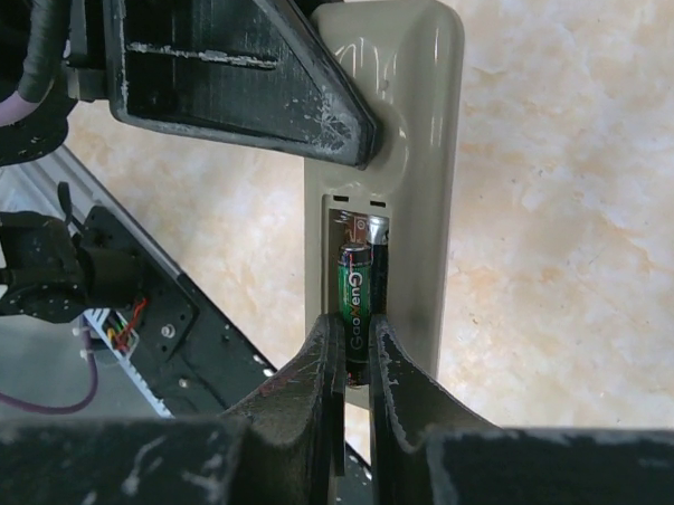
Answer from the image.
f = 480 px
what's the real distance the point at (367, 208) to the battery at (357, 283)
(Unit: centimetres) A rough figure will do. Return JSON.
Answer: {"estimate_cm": 2}
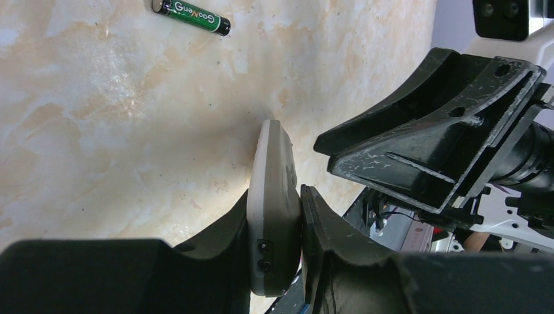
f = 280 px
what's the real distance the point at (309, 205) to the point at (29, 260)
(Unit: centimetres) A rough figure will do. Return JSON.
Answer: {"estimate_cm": 10}
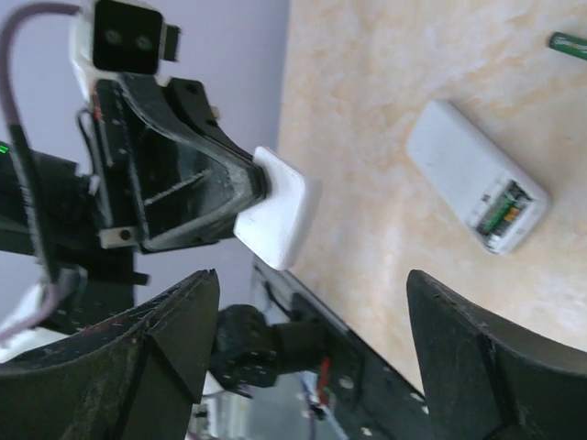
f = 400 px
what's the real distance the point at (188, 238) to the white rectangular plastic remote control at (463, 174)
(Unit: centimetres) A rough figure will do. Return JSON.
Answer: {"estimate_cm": 19}
